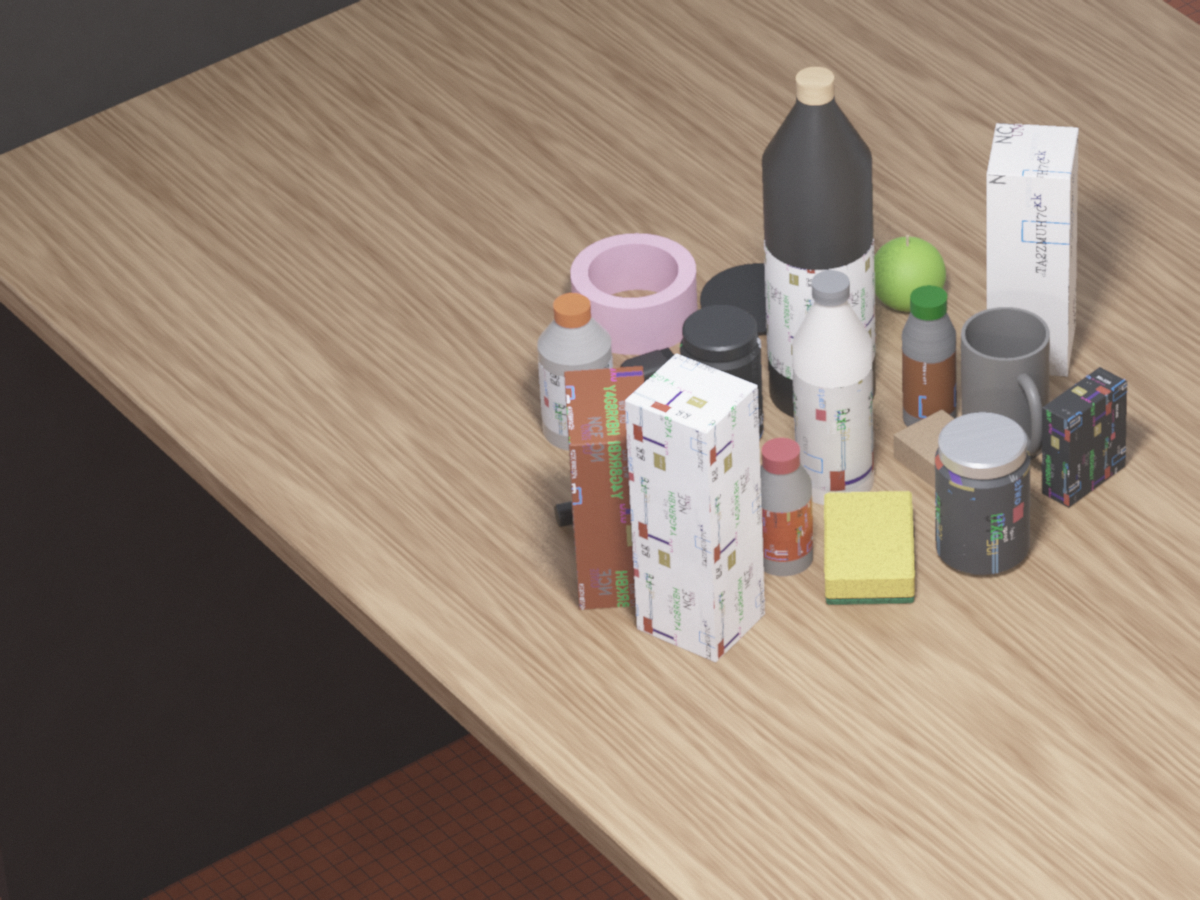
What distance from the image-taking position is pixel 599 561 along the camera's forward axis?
13.422ft

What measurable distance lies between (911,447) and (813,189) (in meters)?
0.23

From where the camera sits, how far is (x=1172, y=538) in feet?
13.64

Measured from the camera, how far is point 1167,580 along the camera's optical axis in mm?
4117

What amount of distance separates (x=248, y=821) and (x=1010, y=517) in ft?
4.57

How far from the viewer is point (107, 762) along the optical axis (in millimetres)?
5107

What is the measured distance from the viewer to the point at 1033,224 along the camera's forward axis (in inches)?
166.69

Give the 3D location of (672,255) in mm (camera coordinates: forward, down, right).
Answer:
(4400, -163, 61)

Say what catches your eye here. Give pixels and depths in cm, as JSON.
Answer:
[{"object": "box", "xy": [696, 506], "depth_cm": 397.6}]

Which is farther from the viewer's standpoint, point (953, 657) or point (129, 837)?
point (129, 837)

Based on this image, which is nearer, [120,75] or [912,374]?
[912,374]

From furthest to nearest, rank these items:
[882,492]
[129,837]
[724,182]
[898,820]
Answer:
[129,837], [724,182], [882,492], [898,820]

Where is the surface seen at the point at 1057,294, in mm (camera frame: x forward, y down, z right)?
(4274, -126, 372)

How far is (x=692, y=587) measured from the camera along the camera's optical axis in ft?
13.23

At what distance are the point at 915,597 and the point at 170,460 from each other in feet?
3.50

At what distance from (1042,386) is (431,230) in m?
0.61

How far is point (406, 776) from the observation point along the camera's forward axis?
5360mm

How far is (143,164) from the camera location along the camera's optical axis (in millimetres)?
4621
